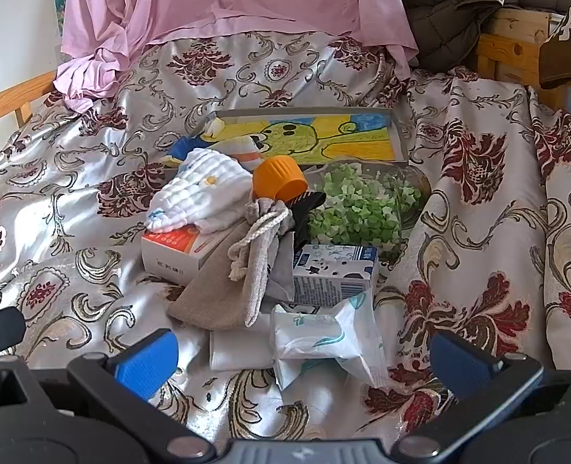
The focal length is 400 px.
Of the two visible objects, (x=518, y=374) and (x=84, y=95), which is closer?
(x=518, y=374)

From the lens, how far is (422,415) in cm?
22.9

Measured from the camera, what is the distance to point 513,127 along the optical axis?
17.79 inches

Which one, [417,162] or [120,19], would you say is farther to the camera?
[120,19]

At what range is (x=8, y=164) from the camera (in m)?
0.564

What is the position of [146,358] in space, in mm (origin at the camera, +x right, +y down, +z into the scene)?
(-39, 35, 102)

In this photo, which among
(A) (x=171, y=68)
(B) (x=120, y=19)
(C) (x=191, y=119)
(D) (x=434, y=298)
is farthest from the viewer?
(B) (x=120, y=19)

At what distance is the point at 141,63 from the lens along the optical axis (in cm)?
90.9

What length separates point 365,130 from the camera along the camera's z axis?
0.692 m

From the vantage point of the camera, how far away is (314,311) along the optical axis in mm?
355

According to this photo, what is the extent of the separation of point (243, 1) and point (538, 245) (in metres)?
1.109

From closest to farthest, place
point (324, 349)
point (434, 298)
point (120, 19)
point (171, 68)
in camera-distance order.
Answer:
point (324, 349)
point (434, 298)
point (171, 68)
point (120, 19)

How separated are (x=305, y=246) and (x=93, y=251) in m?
0.241

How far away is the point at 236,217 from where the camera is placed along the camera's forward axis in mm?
422

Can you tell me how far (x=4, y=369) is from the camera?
0.225 feet

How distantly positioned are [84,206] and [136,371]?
488 millimetres

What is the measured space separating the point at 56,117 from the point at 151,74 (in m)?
0.251

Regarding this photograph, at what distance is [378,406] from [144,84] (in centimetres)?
84.1

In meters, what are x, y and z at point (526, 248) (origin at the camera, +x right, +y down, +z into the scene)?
(0.215, 0.014, 0.306)

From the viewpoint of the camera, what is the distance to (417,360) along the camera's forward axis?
0.282 m

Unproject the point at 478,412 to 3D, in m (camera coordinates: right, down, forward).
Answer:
(0.036, 0.034, 0.062)

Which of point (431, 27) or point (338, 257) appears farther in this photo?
point (431, 27)

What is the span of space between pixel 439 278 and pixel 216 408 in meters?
0.233
